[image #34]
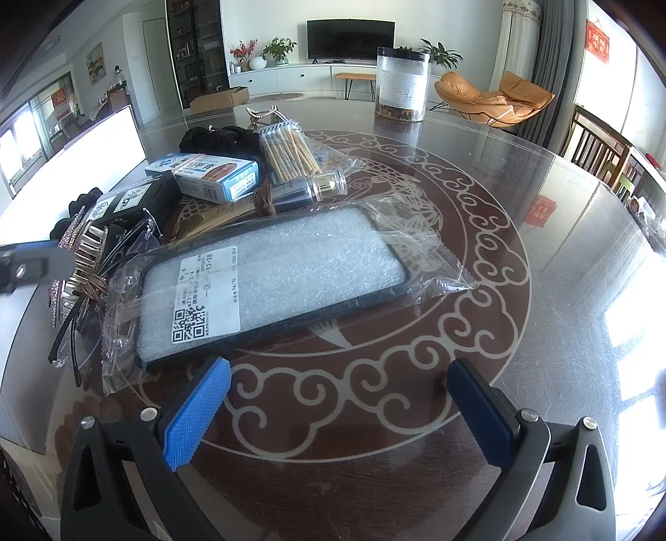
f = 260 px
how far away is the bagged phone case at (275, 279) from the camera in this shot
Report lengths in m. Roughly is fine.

0.13

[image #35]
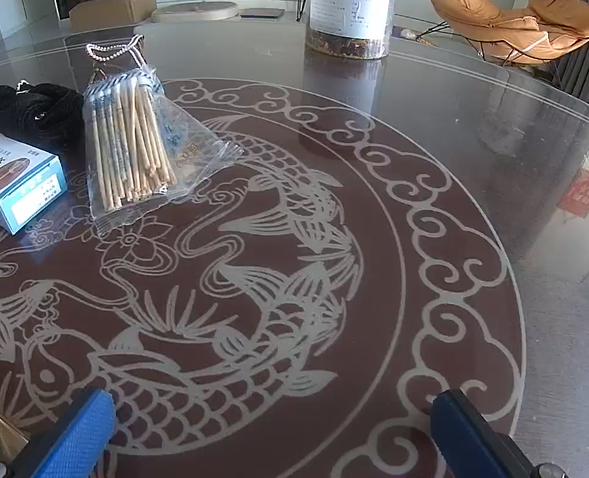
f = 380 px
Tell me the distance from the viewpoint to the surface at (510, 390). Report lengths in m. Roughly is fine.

0.12

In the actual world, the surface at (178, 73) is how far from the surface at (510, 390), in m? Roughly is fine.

0.31

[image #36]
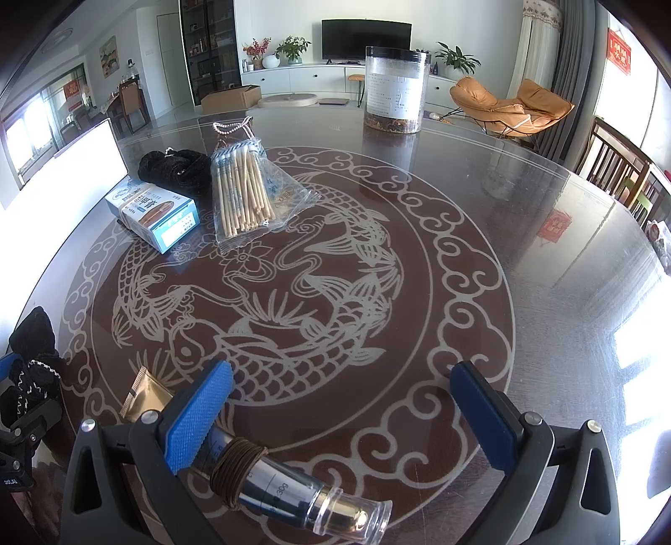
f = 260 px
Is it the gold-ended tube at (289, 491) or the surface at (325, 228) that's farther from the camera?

surface at (325, 228)

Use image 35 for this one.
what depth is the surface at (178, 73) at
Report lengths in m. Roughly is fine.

0.28

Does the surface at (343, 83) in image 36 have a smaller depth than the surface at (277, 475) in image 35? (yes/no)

no

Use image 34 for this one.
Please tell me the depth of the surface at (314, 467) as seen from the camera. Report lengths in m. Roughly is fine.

0.09

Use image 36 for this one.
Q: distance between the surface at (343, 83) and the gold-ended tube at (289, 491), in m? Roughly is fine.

2.85

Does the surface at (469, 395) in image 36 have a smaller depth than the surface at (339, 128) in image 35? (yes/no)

yes

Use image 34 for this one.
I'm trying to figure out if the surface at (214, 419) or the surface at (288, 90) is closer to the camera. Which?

surface at (214, 419)

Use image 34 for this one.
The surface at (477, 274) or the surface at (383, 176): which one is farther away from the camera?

surface at (383, 176)

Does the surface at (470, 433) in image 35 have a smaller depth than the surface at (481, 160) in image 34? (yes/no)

yes

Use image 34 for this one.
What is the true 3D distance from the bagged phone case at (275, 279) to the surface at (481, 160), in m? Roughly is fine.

0.29

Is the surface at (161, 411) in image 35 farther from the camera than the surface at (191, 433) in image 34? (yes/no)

yes

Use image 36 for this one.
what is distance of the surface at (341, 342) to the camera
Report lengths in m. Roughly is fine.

0.12

